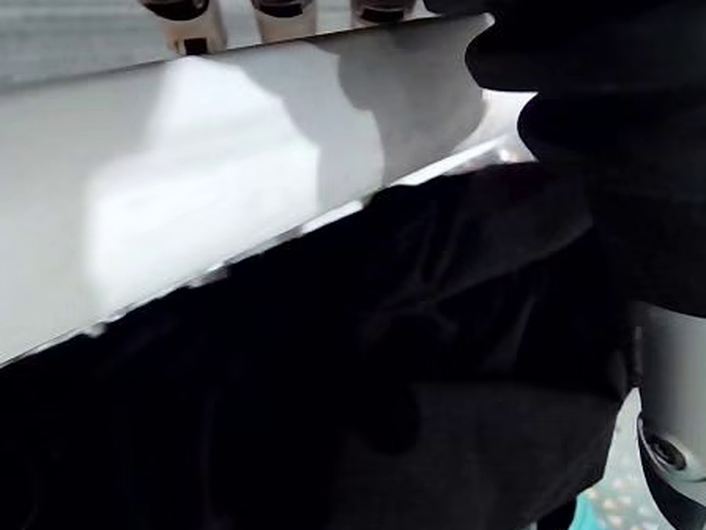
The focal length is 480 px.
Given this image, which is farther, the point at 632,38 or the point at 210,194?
the point at 210,194

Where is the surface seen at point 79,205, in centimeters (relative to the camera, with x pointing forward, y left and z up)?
(5.9, 3.5, 0.8)

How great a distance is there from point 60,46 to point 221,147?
2.043 feet

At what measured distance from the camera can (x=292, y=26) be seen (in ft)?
0.43

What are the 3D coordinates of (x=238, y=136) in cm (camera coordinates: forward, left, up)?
(7.2, 1.8, 2.0)

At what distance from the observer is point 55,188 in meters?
0.06

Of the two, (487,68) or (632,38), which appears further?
(487,68)

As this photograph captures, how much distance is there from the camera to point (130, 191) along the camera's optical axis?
0.205ft

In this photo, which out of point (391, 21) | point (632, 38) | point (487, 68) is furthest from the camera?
point (391, 21)

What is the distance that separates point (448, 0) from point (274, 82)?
3.0cm

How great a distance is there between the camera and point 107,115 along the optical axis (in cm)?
6.2

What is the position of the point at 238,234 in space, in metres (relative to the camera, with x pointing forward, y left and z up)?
(0.078, 0.019, 0.005)

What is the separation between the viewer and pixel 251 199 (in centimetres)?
7.6

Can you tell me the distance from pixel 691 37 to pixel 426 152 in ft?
0.20

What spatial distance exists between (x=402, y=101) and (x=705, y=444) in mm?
77

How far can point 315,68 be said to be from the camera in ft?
0.27

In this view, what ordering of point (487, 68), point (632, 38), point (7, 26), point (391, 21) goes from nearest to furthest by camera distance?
point (632, 38) < point (487, 68) < point (391, 21) < point (7, 26)

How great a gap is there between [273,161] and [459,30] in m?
0.05

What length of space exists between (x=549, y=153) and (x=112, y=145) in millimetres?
58

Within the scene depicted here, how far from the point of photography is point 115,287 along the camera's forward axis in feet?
0.22

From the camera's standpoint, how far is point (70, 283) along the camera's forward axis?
6.2 cm

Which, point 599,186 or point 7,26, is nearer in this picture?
point 599,186

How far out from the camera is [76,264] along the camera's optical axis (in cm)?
6.1
